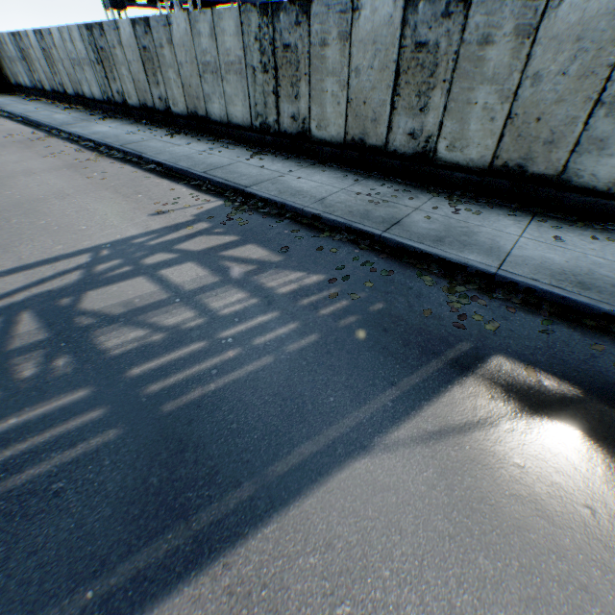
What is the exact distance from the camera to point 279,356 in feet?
11.7

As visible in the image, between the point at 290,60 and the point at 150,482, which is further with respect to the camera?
the point at 290,60

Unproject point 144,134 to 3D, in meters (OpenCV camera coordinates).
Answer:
(-6.43, -6.85, 12.15)

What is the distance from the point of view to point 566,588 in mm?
2025

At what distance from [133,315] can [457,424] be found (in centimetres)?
408

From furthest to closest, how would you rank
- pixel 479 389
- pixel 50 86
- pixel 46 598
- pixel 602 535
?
pixel 50 86 → pixel 479 389 → pixel 602 535 → pixel 46 598

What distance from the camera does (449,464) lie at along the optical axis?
8.64 feet

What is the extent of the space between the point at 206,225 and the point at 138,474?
4.83 m

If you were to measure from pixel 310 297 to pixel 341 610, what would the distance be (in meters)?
3.22

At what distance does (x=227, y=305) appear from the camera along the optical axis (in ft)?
14.1

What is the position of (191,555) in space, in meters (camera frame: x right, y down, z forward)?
(-0.81, 1.75, 2.16)

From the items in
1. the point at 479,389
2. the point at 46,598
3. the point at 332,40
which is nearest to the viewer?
the point at 46,598

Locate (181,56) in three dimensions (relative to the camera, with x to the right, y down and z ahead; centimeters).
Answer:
(-436, -866, 1060)

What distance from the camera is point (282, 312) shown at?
4.16 metres

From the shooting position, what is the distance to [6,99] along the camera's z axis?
21.1 m

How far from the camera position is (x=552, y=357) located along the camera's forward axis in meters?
3.54

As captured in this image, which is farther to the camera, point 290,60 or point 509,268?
point 290,60

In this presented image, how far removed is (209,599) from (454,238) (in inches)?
219

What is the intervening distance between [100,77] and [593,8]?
18.6 metres

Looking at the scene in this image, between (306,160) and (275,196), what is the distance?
295 centimetres

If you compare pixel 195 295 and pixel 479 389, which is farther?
pixel 195 295

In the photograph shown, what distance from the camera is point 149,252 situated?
543 cm

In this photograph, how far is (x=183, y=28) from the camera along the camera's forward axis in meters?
9.93
